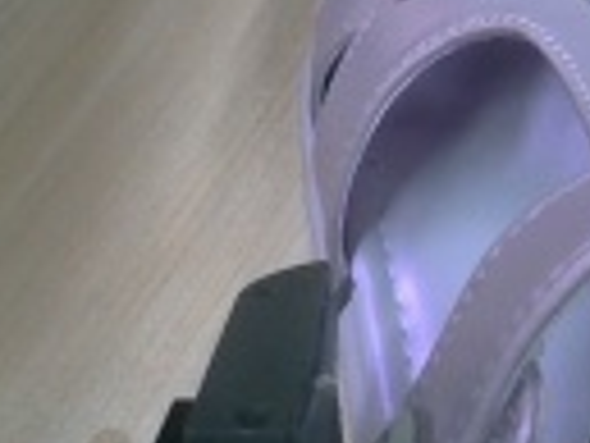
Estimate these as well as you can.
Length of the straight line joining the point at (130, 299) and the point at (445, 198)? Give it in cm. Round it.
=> 6 cm
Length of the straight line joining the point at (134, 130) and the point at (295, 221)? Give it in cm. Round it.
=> 3 cm
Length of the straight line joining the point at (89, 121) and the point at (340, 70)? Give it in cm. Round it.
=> 6 cm
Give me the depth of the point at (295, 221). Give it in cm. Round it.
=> 16 cm
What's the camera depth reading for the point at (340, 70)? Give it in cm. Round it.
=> 13 cm
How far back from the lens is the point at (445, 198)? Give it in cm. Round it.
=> 12 cm
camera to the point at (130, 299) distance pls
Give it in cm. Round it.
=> 16 cm
